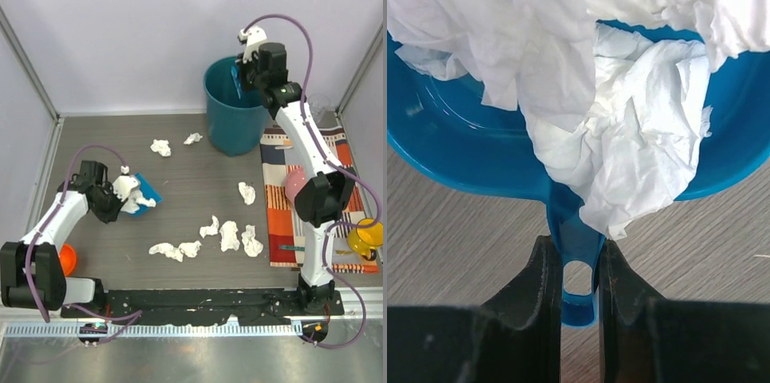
### Who's closer to the camera, the dustpan at pixel (471, 156) or pixel (727, 19)?
[A] the dustpan at pixel (471, 156) [B] pixel (727, 19)
B

### distance camera pixel (528, 363)
[A] 28.6cm [B] 9.3cm [C] 16.3cm [D] 5.3cm
D

### Pixel (403, 237) or pixel (397, 150): which one is farther away from the camera?
[A] pixel (403, 237) [B] pixel (397, 150)
A

